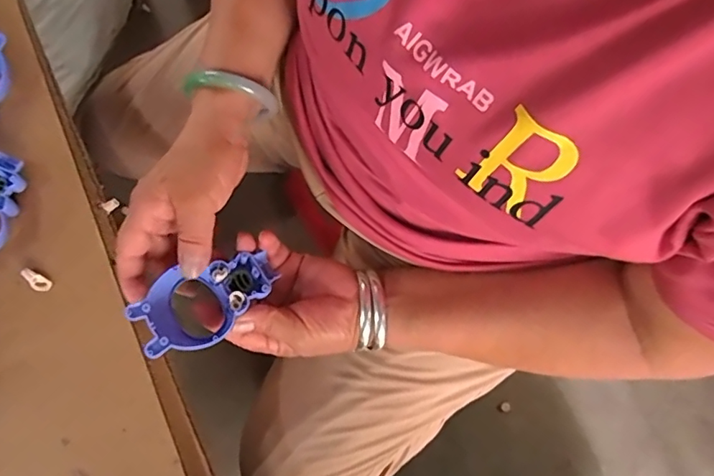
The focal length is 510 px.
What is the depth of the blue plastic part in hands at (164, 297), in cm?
36.2
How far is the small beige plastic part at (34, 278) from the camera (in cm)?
41.4
